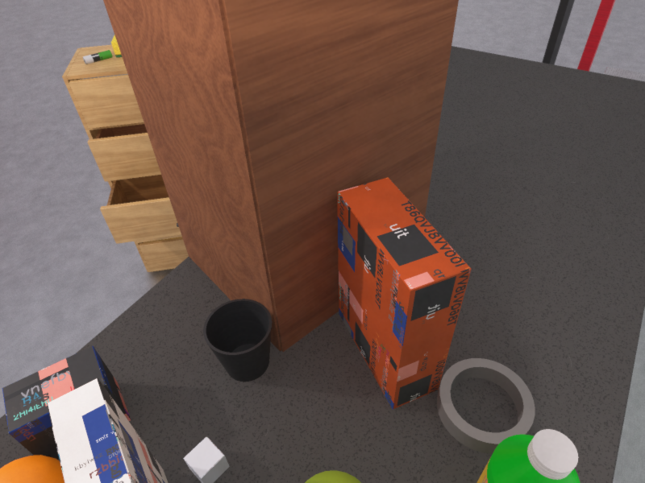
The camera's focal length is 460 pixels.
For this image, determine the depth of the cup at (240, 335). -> 57.2 cm.
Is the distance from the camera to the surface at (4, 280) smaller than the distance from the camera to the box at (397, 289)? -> No.
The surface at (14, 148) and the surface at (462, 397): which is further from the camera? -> The surface at (14, 148).
